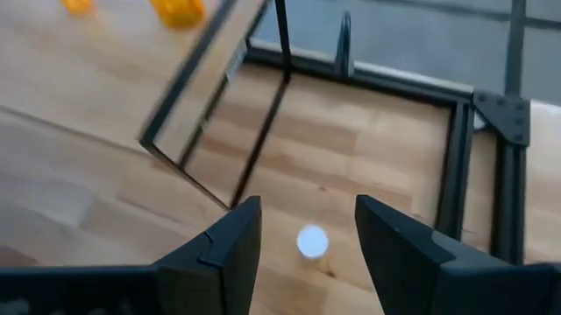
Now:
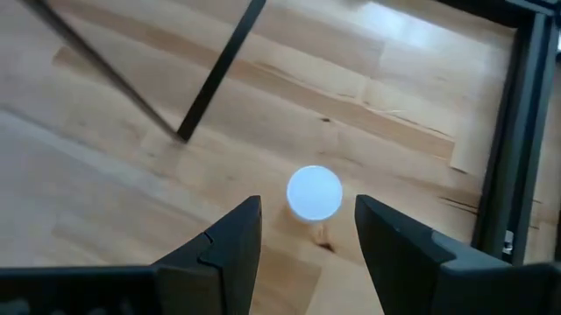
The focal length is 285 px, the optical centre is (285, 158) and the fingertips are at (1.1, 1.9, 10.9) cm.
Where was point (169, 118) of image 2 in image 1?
[223, 199]
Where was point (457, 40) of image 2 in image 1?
[410, 123]
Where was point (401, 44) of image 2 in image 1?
[370, 129]
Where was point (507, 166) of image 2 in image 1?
[445, 210]
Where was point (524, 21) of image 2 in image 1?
[453, 107]
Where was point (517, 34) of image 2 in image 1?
[450, 115]
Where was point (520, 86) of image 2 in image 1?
[451, 153]
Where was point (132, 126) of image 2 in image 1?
[201, 205]
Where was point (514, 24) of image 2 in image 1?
[447, 108]
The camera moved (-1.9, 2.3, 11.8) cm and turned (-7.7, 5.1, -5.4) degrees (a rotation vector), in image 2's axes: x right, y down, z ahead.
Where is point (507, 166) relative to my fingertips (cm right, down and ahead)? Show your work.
Same point in image 1: (445, 210)
Lens distortion: small
With the camera's turn undone = (445, 210) rotated by (7.7, -5.1, 5.4) degrees = (407, 183)
Disparity in x = 407 − 507 = -100 px
Pixels from centre = 407 − 285 = 122 px
Depth = (focal length × move right − pixels from centre × move ahead) / disparity = (285 × (-1.9) − 122 × 11.8) / (-100) = (-541.5 − 1439.6) / (-100) = -1981.1 / (-100) = 19.8 cm
Right of the camera ≈ 15.6 cm
Down from the camera ≈ 0.6 cm
From the fingertips = (right, down, depth) − fingertips = (15.6, 0.6, 19.8) − (1.1, 1.9, 10.9) = (14.5, -1.3, 8.9) cm
Between the fingers? no
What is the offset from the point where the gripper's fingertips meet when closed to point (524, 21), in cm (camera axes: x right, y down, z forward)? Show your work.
Same point in image 1: (453, 107)
Lens distortion: small
With the camera's turn undone = (453, 107) rotated by (7.7, -5.1, 5.4) degrees = (430, 85)
Disparity in x = 430 − 524 = -94 px
Pixels from centre = 430 − 285 = 145 px
Depth = (focal length × move right − pixels from centre × move ahead) / disparity = (285 × (-1.9) − 145 × 11.8) / (-94) = (-541.5 − 1711) / (-94) = -2252.5 / (-94) = 24.0 cm
Right of the camera ≈ 20.4 cm
Down from the camera ≈ -11.6 cm
From the fingertips = (right, down, depth) − fingertips = (20.4, -11.6, 24.0) − (1.1, 1.9, 10.9) = (19.3, -13.5, 13.1) cm
Between the fingers? no
